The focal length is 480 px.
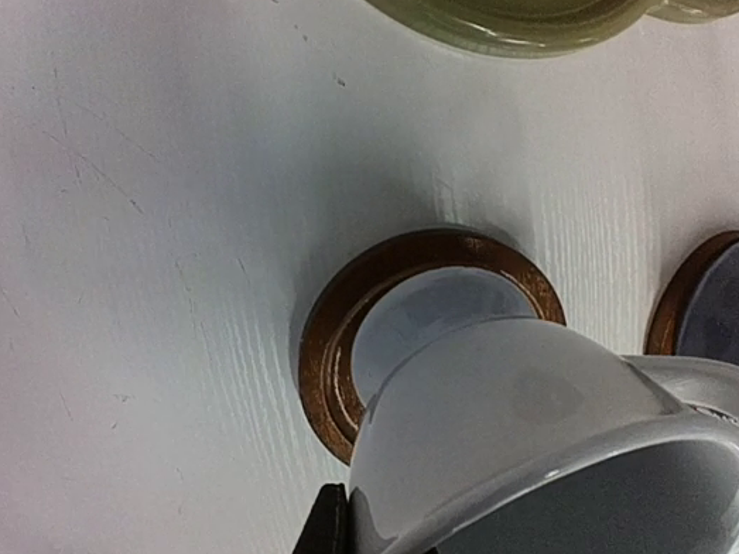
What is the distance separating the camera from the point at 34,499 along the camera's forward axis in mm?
188

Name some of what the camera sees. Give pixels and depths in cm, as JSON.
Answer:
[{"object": "brown coaster", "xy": [331, 348], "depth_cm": 17.3}]

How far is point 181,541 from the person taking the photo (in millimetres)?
203

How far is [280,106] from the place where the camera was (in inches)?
6.23

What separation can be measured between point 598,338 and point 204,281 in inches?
6.64

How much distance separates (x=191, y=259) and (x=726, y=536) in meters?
0.181

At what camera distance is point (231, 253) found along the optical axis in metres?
0.170

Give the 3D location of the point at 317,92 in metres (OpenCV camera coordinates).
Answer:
(-0.018, -0.064, 0.159)

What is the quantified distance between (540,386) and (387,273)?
9.5cm

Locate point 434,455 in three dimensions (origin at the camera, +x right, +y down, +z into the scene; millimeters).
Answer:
(10, 28, 71)

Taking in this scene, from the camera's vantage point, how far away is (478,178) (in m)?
0.174

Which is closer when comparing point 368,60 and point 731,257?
point 368,60

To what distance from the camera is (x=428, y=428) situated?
0.262ft

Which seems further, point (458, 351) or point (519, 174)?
point (519, 174)

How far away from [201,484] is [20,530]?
126mm

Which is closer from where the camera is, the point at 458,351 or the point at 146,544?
the point at 458,351

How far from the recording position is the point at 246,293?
17.4 cm

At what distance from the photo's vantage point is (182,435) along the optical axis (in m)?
0.187
